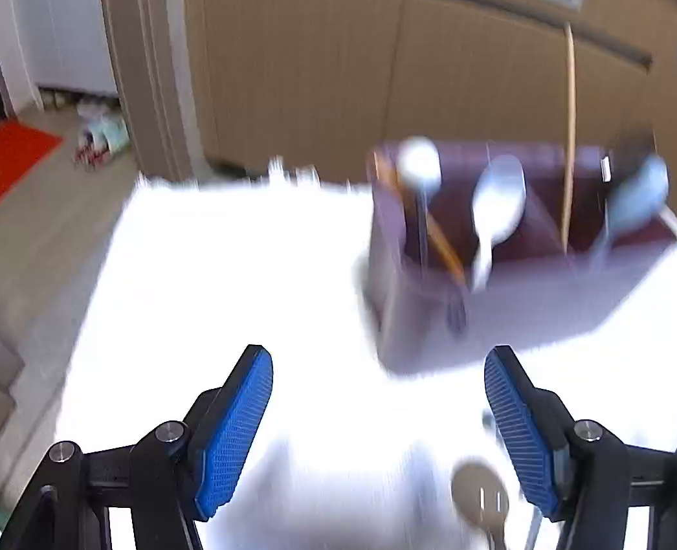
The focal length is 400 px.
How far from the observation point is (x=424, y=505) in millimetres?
191

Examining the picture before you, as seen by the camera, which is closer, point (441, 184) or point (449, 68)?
point (441, 184)

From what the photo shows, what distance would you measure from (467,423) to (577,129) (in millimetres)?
625

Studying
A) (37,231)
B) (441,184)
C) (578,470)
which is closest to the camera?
(578,470)

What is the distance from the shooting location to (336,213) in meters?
0.326

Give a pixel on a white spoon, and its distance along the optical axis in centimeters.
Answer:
[502, 203], 21.3 centimeters

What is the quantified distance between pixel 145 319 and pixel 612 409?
333 millimetres

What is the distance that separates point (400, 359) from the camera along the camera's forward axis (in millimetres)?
221

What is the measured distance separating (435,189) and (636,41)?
22.69 inches

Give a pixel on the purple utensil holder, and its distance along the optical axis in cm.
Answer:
(421, 287), 16.2 cm

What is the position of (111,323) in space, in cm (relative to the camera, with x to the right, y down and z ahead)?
(-16.4, 3.7, 25.3)

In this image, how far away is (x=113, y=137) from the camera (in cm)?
119.0

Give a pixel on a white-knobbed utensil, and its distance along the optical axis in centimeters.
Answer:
(419, 162), 18.5 centimeters

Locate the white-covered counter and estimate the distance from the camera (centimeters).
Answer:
[253, 274], 28.4 centimeters

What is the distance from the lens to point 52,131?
1334 mm

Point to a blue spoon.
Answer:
(638, 197)

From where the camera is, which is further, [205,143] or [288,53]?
[205,143]

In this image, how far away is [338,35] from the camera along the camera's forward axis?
0.658m

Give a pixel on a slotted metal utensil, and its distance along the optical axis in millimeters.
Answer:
(483, 504), 189 millimeters

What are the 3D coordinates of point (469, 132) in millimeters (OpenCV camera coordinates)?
(249, -274, 703)

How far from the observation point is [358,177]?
35.59 inches

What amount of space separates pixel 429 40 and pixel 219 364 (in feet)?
2.065

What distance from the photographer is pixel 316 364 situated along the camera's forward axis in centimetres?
24.4
